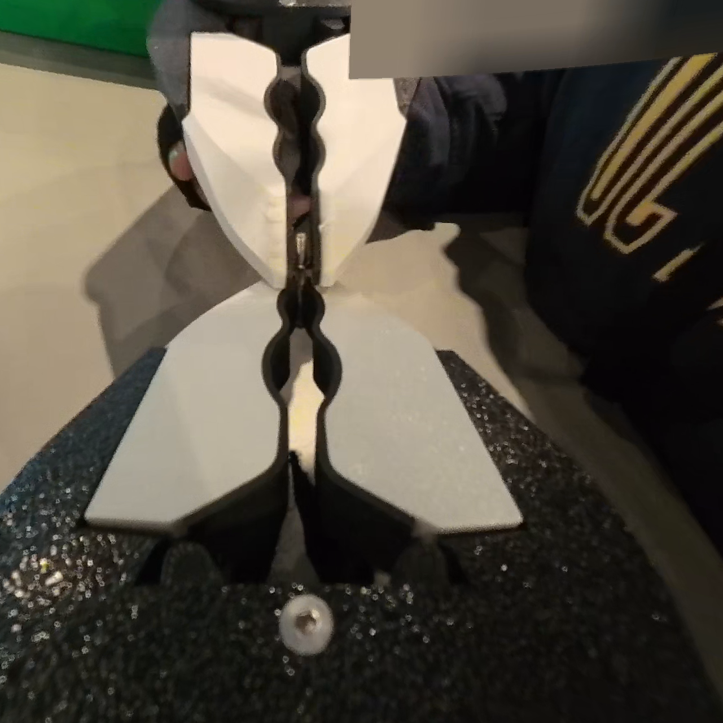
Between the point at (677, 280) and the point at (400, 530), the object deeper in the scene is the point at (677, 280).
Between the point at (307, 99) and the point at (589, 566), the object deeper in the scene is the point at (307, 99).
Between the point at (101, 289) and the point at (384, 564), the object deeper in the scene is the point at (101, 289).
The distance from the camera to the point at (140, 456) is 2.8 inches.
